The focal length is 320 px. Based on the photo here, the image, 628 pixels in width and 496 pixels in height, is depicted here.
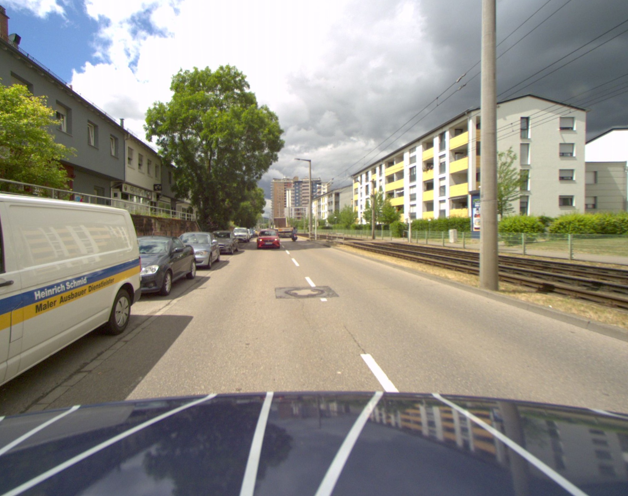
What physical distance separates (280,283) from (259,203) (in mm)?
48695

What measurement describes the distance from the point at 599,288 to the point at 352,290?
22.5 ft

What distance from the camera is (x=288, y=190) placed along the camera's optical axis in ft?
223

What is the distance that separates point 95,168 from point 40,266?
15.5m

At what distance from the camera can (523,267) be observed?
13739mm

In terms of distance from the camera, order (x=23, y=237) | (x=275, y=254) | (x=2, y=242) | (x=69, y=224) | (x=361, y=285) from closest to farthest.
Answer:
1. (x=2, y=242)
2. (x=23, y=237)
3. (x=69, y=224)
4. (x=361, y=285)
5. (x=275, y=254)

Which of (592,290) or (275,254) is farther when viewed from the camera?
(275,254)

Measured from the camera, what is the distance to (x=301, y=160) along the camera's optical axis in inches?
1511

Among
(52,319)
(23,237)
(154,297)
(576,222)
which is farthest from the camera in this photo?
(576,222)

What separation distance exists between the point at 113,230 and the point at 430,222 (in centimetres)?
3711

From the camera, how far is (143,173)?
2223 centimetres

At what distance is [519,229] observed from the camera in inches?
896

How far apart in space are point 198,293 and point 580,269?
48.3 feet

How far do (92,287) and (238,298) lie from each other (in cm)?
415

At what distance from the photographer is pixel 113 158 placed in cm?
1703

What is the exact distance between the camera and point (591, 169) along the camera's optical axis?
39.2 metres

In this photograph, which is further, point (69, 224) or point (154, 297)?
point (154, 297)

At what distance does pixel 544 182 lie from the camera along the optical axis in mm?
37023

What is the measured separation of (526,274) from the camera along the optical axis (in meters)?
12.9

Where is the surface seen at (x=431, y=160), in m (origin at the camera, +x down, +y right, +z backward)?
(-11.80, 15.21, -45.22)

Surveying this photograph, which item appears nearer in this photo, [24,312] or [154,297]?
[24,312]

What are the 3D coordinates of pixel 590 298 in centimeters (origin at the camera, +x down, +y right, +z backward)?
(119, 659, -897)

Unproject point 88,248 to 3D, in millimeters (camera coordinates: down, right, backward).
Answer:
(7, -2880, -3749)
